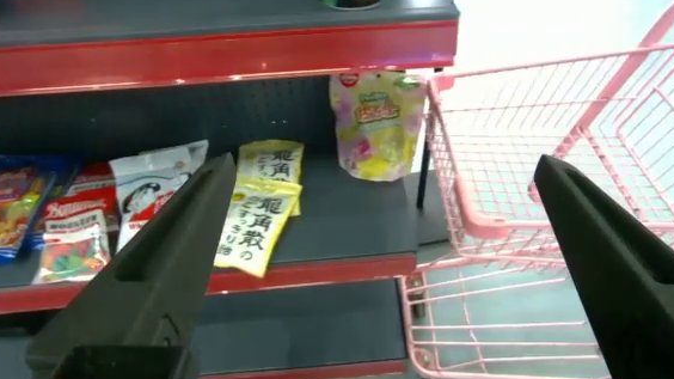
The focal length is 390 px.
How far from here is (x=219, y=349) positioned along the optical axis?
98.6 centimetres

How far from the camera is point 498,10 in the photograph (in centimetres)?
234.9

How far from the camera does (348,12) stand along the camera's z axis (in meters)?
0.346

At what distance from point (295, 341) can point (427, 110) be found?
0.647 m

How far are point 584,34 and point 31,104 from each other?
252.4 centimetres

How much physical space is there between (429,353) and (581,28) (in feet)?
7.139

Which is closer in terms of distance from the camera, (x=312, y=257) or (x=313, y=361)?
(x=312, y=257)

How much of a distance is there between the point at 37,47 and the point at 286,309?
32.31 inches

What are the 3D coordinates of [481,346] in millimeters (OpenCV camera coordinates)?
(372, 404, 1009)

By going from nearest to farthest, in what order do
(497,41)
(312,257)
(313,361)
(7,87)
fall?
(7,87) → (312,257) → (313,361) → (497,41)

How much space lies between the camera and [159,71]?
13.95 inches

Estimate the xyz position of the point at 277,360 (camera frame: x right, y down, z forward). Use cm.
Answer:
(-14.1, 41.1, 96.3)

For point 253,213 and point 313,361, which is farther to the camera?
point 313,361

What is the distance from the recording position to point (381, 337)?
0.973 m

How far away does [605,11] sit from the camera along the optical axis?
2292 mm

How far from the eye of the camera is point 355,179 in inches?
30.42

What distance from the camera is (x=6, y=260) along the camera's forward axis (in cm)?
68.9

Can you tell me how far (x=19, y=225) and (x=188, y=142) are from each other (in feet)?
1.038

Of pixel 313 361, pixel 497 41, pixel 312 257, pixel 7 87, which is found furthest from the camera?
pixel 497 41

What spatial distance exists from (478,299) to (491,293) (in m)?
0.045

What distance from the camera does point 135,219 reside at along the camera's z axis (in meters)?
0.698

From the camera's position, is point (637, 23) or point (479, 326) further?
point (637, 23)

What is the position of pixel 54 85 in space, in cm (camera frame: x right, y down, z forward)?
(-25.0, -9.3, 35.8)
